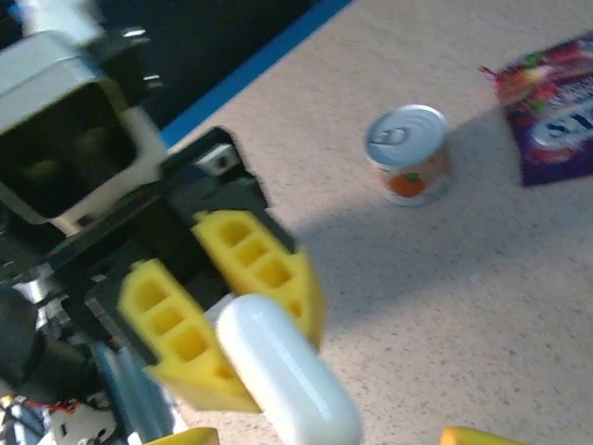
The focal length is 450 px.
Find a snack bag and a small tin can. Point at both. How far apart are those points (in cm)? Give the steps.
Snack bag: at (586, 115), depth ≈ 38.4 cm
Small tin can: at (406, 141), depth ≈ 40.7 cm
Gap across the image ≈ 15.2 cm
Depth gap = 40.7 − 38.4 = 2.3 cm
Distance = √(gap across the image² + depth gap²) = √(15.2² + 2.3²) = 15.4 cm
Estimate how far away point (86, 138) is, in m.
0.13
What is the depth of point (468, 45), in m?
0.53
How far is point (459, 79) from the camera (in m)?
0.51
